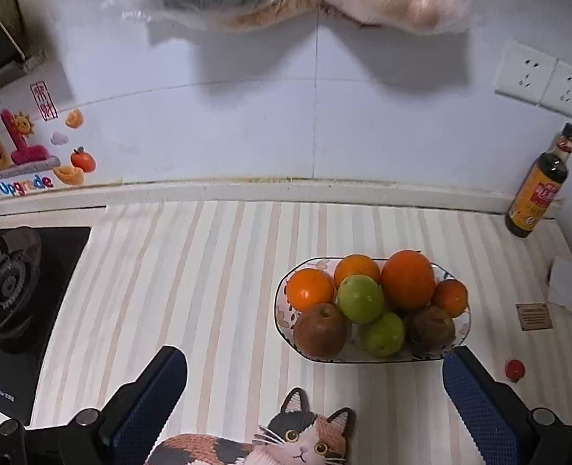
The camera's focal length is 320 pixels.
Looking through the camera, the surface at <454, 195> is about 53.6cm away.
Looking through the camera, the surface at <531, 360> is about 36.0cm away.
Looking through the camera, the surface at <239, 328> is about 43.4cm away.
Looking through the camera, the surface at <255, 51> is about 38.0cm away.
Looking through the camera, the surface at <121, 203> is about 60.5cm away.
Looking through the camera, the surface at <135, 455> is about 6.6cm away.
